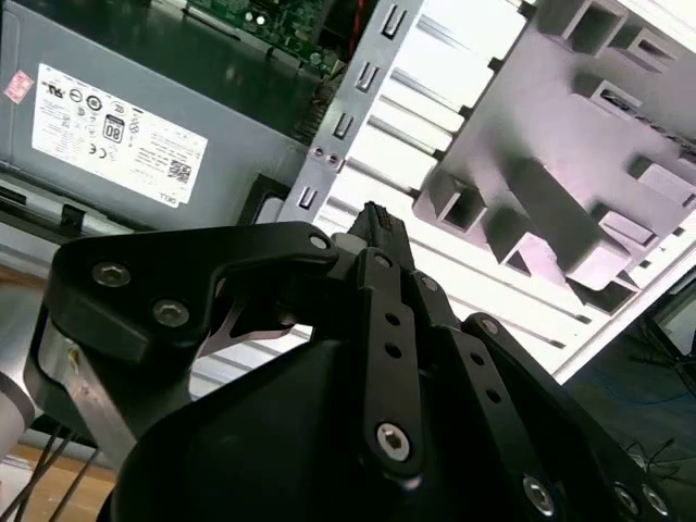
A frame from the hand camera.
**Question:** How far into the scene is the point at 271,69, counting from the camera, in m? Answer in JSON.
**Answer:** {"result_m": 0.290}

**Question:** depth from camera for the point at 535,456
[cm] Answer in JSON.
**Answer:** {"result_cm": 7.4}

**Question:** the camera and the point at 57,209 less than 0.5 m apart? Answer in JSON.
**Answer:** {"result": true}

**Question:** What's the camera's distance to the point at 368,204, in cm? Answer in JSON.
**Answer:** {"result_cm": 16.7}

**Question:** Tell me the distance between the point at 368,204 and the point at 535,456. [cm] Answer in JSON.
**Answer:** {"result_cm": 11.0}

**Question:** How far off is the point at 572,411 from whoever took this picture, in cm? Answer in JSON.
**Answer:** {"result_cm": 9.8}

